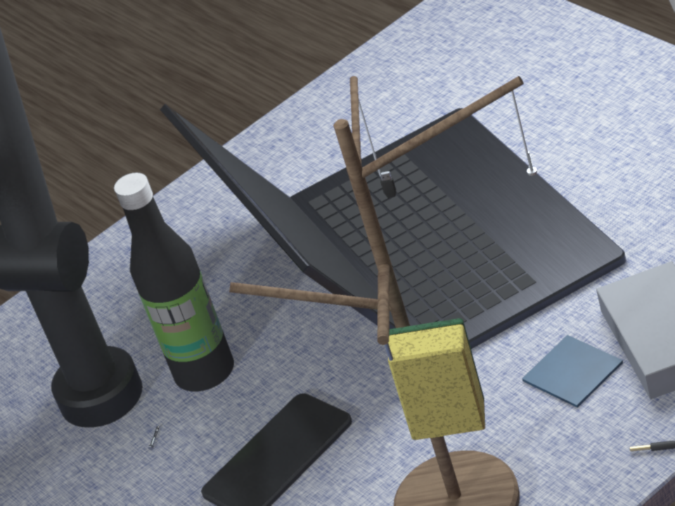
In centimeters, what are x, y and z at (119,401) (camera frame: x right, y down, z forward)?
(-20.3, 13.8, 201.0)

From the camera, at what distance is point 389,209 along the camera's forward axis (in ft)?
7.019

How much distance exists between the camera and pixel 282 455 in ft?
6.313

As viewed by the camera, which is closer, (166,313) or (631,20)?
(166,313)

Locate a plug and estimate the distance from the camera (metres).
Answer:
(655, 446), 1.827 metres

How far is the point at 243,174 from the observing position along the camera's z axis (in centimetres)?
205.0

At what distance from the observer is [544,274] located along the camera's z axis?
2.014 m

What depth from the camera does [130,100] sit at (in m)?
3.837

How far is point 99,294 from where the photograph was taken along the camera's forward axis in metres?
2.172

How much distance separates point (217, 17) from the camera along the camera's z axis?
3.970 meters

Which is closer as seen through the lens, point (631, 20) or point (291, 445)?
point (291, 445)

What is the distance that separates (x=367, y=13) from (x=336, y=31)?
0.223ft

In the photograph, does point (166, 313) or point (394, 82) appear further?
point (394, 82)

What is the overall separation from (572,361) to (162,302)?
0.372 meters

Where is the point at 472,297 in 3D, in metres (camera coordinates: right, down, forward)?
(0.126, 0.042, 2.014)

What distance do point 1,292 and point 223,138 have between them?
467mm

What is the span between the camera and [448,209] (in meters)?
2.120

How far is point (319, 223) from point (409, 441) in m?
0.321
